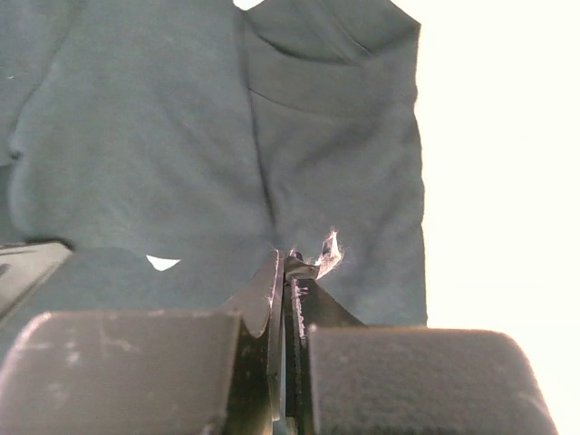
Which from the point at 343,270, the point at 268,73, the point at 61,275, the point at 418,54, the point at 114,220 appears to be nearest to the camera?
the point at 418,54

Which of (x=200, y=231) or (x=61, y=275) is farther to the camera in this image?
(x=61, y=275)

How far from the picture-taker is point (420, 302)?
22.4 cm

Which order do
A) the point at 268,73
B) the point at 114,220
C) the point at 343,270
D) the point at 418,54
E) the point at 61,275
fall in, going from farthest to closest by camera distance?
the point at 61,275 → the point at 114,220 → the point at 343,270 → the point at 268,73 → the point at 418,54

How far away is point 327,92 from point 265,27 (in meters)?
0.046

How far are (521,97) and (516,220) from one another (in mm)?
65

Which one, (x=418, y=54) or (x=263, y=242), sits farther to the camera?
(x=263, y=242)

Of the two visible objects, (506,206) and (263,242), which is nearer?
(506,206)

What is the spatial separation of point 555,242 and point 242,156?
0.182 meters

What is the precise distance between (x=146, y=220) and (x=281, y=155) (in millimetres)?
111

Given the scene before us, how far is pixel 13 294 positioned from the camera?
226 millimetres

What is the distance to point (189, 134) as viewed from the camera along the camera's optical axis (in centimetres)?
21.7

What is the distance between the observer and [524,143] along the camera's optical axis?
17.6cm

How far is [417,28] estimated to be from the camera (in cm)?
16.6

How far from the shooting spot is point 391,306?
8.96 inches

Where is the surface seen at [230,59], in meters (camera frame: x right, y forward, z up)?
(-0.033, 0.194, 0.086)

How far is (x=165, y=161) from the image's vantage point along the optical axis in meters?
0.228

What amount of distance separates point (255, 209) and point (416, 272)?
107mm

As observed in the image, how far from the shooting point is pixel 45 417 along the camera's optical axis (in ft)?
0.108

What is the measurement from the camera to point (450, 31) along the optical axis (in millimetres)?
164

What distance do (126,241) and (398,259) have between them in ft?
0.624

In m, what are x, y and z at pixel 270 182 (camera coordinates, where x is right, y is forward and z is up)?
(-0.013, 0.217, 0.021)

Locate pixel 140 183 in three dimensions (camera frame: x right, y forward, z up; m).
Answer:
(-0.102, 0.239, 0.023)
